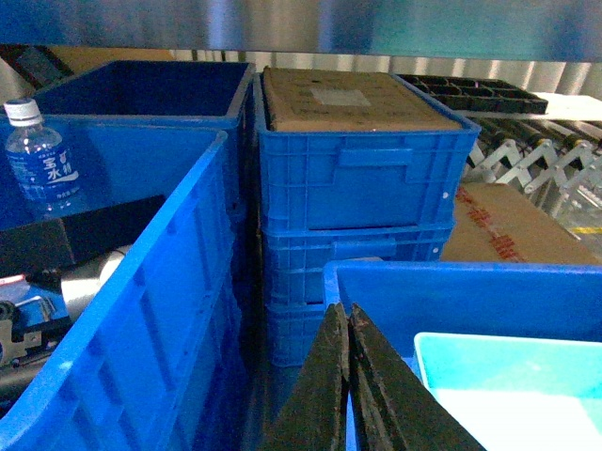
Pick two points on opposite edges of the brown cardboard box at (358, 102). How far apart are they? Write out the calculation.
Real size ≈ 28.7 cm
Edges: (267, 99), (430, 106)
Size in the image = √((430 − 267)² + (106 − 99)²) = 163 px
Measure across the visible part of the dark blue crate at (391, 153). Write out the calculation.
Real size ≈ 30.8 cm
Edges: (260, 153), (467, 153)
Size in the image = 467 − 260 = 207 px
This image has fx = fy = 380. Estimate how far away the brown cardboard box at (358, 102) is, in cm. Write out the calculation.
Distance = focal length × real size / size in the image = 380 × 28.7 / 163 = 66.9 cm
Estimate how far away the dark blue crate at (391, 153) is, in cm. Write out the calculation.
Distance = focal length × real size / size in the image = 380 × 30.8 / 207 = 56.5 cm
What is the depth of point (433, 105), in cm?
67.1
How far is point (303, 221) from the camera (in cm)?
58.1
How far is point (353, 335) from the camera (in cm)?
8.9
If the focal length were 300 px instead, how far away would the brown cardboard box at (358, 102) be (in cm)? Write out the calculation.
Distance = focal length × real size / size in the image = 300 × 28.7 / 163 = 52.8 cm
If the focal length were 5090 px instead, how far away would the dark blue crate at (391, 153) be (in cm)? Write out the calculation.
Distance = focal length × real size / size in the image = 5090 × 30.8 / 207 = 757.4 cm
